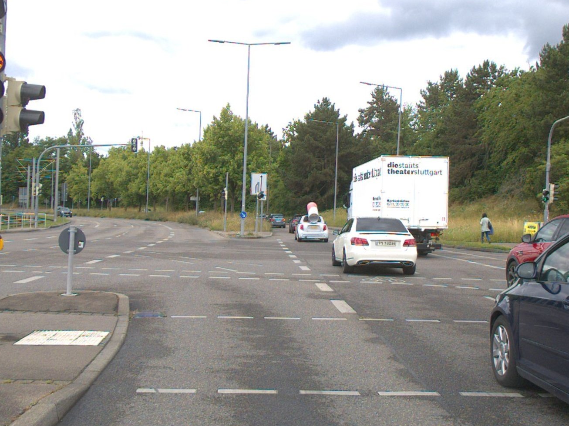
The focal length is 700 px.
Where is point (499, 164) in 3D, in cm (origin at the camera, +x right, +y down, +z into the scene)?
(2136, -461, 6994)

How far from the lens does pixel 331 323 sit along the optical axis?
9.63m

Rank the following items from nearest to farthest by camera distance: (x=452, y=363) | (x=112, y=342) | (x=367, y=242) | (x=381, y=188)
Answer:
(x=452, y=363) → (x=112, y=342) → (x=367, y=242) → (x=381, y=188)

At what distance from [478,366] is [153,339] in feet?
12.3

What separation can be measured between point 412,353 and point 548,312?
2.37m

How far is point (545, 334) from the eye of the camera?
5.49 metres

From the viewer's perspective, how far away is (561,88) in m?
54.3

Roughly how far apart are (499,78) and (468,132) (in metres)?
5.76

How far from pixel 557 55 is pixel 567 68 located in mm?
1275

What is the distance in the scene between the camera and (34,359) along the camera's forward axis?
22.7 feet

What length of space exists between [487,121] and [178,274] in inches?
1957

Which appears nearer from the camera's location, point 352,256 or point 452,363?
point 452,363

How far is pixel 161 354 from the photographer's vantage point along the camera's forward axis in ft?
24.9

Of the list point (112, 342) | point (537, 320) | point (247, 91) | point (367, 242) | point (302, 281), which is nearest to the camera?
point (537, 320)

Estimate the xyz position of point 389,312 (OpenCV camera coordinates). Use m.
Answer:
(1.62, 1.47, 10.83)

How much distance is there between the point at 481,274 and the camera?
1894 cm

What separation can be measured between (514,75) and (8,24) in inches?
2649

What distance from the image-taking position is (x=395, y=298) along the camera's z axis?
41.7 ft

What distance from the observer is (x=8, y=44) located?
26.1ft

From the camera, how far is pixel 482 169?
72.6m

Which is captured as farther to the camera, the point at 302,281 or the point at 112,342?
the point at 302,281

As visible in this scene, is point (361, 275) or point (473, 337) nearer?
point (473, 337)

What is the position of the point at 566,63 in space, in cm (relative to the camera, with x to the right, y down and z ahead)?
(2127, -1074, 5309)
